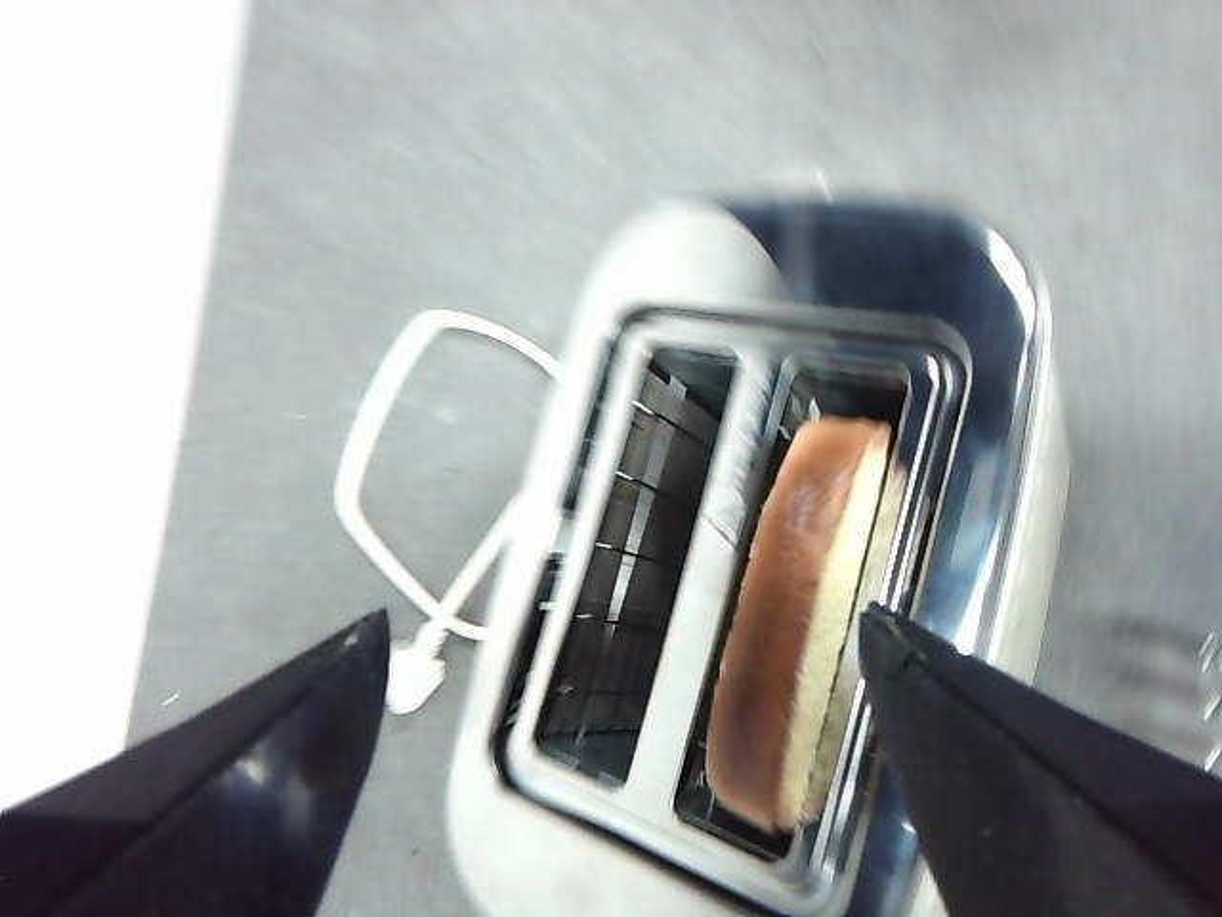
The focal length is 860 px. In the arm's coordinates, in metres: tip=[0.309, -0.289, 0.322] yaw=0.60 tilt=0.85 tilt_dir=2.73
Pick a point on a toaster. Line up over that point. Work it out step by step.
Toaster: at (575, 516)
Where the gripper would land: (995, 712)
Error right in the picture ≈ -0.092 m
Error up in the picture ≈ 0.060 m
Picture right, in the arm's axes = (cos(yaw), sin(yaw)) = (cos(0.60), sin(0.60)) = (0.825, 0.565)
Picture up, in the arm's axes = (-sin(yaw), cos(yaw)) = (-0.565, 0.825)
Move = error right * picture right + error up * picture up = -0.092 * (0.825, 0.565) + 0.060 * (-0.565, 0.825) = (-0.110, -0.002) m
Goal = tip + move = (0.309, -0.289) + (-0.110, -0.002) = (0.199, -0.291) m
Distance to move = sqrt((-0.110)^2 + (-0.002)^2) = 0.110 m
Lined up before the move (within 0.02 m)? 0.110 >= 0.02, so no
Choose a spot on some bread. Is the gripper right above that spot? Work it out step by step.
Bread: at (802, 612)
Where the gripper would land: (995, 712)
Error right in the picture ≈ -0.010 m
Error up in the picture ≈ 0.019 m
Picture right, in the arm's axes = (cos(yaw), sin(yaw)) = (cos(0.60), sin(0.60)) = (0.825, 0.565)
Picture up, in the arm's axes = (-sin(yaw), cos(yaw)) = (-0.565, 0.825)
Move = error right * picture right + error up * picture up = -0.010 * (0.825, 0.565) + 0.019 * (-0.565, 0.825) = (-0.019, 0.010) m
Goal = tip + move = (0.309, -0.289) + (-0.019, 0.010) = (0.290, -0.279) m
Distance to move = sqrt((-0.019)^2 + 0.010^2) = 0.021 m
Lined up (within 0.02 m)? 0.021 >= 0.02, so no
